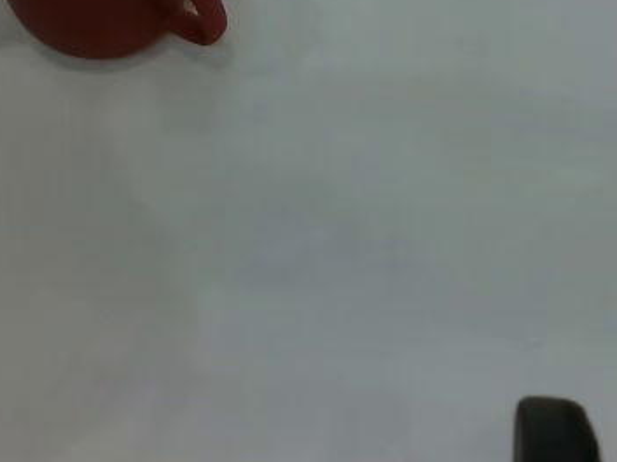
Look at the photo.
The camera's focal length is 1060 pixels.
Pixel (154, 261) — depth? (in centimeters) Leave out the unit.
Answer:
52.3
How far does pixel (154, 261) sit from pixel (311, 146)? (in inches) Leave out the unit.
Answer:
3.9
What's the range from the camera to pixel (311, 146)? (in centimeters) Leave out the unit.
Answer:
54.9
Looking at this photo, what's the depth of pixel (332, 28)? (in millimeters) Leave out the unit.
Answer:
583
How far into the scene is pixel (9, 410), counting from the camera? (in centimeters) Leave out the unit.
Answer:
49.2
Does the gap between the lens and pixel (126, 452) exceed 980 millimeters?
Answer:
No.
